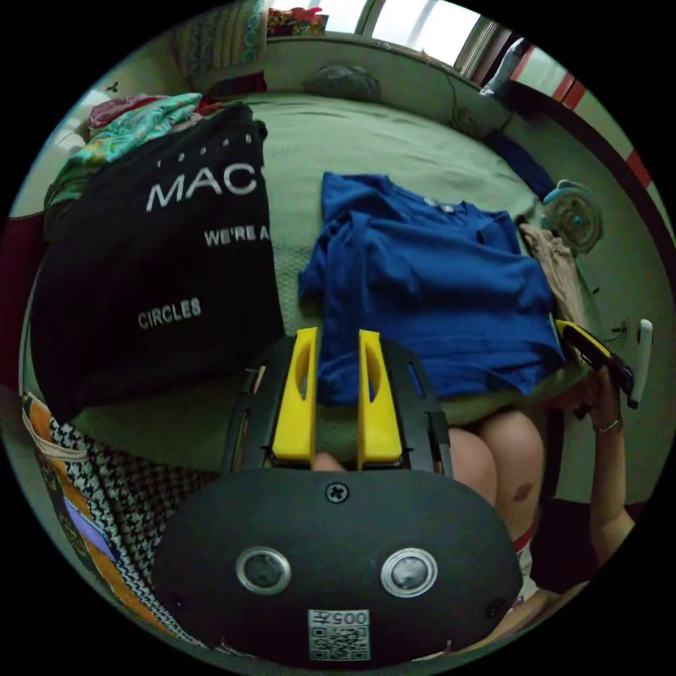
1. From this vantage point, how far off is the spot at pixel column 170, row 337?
Its depth is about 17.7 cm.
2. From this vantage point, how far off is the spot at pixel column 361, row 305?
Its depth is about 28.7 cm.
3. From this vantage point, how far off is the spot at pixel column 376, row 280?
Its depth is about 29.0 cm.
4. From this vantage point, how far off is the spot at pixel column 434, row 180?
Its depth is about 45.3 cm.
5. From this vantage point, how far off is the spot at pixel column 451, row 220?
Its depth is about 40.5 cm.
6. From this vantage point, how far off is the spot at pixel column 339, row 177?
Its depth is about 34.2 cm.
